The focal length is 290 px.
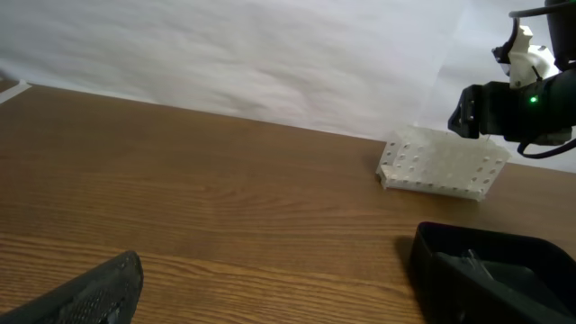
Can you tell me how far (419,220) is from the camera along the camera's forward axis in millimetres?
425

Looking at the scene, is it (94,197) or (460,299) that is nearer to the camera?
(460,299)

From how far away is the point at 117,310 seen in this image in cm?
8.7

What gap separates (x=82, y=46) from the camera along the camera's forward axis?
567 mm

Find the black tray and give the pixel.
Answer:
[490,270]

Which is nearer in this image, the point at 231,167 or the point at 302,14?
the point at 231,167

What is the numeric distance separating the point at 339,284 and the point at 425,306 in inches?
3.54

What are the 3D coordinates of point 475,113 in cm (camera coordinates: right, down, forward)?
(24.3, -6.1, 36.3)

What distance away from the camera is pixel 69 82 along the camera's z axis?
1.986 ft

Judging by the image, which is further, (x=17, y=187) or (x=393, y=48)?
(x=393, y=48)

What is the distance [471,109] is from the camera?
365 mm

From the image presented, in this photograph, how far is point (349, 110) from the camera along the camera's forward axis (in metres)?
0.617

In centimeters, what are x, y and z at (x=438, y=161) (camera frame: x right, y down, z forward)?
(25.2, -0.2, 46.5)

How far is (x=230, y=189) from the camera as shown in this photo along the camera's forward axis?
1.360 feet

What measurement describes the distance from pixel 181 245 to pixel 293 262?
124mm

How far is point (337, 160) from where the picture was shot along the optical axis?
0.541 metres

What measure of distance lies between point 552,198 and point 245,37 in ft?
2.148

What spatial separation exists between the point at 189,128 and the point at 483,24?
22.89 inches
